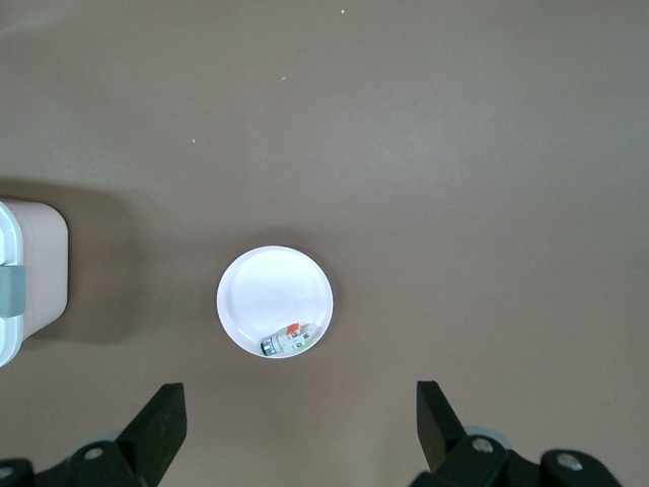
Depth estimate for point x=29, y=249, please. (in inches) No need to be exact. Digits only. 20
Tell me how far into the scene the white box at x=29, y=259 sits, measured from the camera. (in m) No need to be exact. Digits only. 0.52
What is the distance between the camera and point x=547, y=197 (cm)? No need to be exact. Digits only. 60
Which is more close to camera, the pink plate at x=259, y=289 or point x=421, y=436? point x=421, y=436
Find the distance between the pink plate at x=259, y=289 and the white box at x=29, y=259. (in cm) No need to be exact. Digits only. 31
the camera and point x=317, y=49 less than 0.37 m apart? No
